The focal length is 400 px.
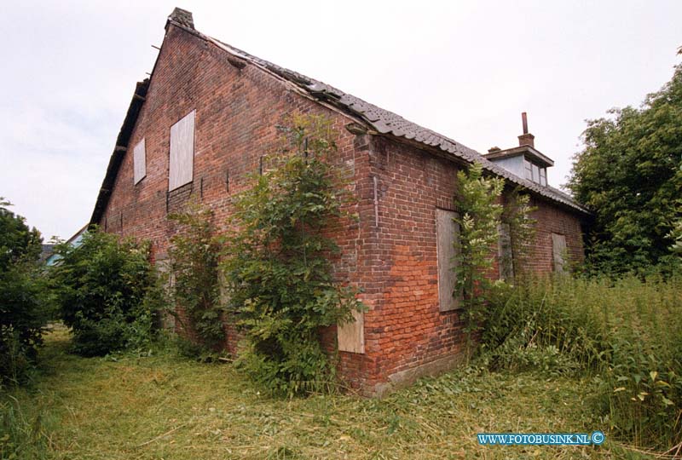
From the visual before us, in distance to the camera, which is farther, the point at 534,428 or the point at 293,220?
the point at 293,220

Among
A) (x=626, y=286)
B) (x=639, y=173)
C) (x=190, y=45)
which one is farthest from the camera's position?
(x=639, y=173)

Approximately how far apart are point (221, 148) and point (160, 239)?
3.69m

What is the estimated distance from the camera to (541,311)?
649 centimetres

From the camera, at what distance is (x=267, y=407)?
5.09 m

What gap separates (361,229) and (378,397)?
218cm

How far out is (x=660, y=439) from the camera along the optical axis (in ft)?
12.3

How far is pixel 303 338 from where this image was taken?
565 centimetres

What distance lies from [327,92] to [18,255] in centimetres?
678

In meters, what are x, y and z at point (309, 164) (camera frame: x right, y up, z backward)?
(-0.44, 0.93, -5.64)

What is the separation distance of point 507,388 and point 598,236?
1074 centimetres

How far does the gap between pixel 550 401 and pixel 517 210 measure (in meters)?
4.71

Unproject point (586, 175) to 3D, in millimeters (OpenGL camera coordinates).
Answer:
(8587, 1890, -13852)

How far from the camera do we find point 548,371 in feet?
18.8

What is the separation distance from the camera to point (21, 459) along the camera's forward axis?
12.2 ft

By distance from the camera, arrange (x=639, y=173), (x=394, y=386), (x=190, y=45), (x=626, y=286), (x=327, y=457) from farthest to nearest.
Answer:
1. (x=639, y=173)
2. (x=190, y=45)
3. (x=626, y=286)
4. (x=394, y=386)
5. (x=327, y=457)

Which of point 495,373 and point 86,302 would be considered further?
point 86,302

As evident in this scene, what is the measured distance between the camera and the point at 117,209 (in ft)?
44.0

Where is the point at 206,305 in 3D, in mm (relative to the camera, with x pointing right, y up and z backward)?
(-2779, -1561, -8211)

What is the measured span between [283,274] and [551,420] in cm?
365

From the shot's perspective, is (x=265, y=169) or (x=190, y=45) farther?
(x=190, y=45)

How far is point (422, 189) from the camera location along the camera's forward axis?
20.2ft

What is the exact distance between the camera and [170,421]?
491cm
